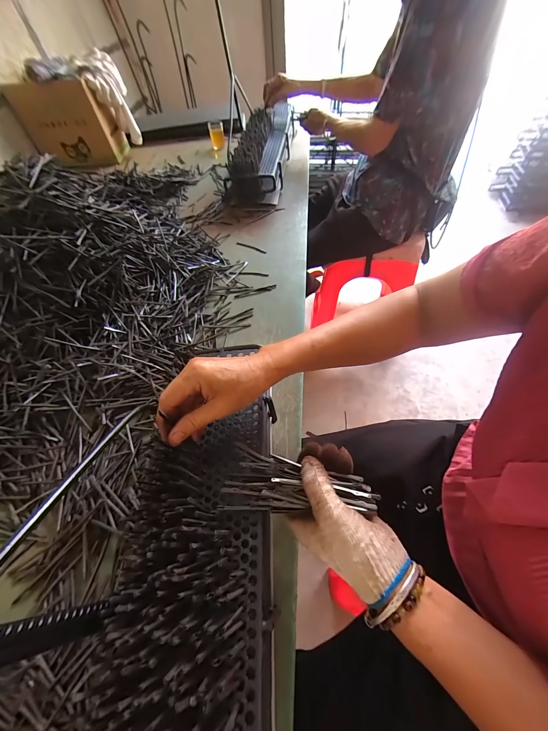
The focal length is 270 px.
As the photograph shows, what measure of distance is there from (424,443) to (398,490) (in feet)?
0.262

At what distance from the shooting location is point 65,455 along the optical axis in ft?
1.389

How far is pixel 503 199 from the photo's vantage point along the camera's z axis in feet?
6.141

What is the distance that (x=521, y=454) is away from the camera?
0.729 feet

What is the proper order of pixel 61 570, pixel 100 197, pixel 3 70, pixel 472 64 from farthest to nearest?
pixel 3 70 > pixel 100 197 > pixel 472 64 > pixel 61 570

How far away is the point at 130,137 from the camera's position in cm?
113.1

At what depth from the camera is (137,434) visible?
430 millimetres

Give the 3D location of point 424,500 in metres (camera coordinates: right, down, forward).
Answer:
(0.204, 0.182, 0.366)

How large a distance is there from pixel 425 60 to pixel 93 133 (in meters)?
1.122

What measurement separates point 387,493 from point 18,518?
523mm

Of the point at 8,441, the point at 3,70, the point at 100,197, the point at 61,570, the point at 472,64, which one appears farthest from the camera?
the point at 3,70

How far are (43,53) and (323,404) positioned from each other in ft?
6.053

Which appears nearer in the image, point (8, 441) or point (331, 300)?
point (8, 441)

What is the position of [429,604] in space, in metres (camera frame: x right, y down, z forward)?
(0.123, 0.189, 0.214)

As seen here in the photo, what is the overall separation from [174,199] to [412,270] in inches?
32.64

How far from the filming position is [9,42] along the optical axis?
0.991 metres

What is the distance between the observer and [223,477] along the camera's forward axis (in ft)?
0.993

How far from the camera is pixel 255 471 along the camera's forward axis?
0.296 meters

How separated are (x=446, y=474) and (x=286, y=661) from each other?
0.908 feet

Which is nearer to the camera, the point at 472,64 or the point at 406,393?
the point at 472,64

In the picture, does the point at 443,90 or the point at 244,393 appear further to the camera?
the point at 443,90

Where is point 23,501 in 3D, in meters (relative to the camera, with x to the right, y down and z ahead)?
(-0.365, 0.198, 0.395)

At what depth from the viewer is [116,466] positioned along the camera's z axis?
400 mm
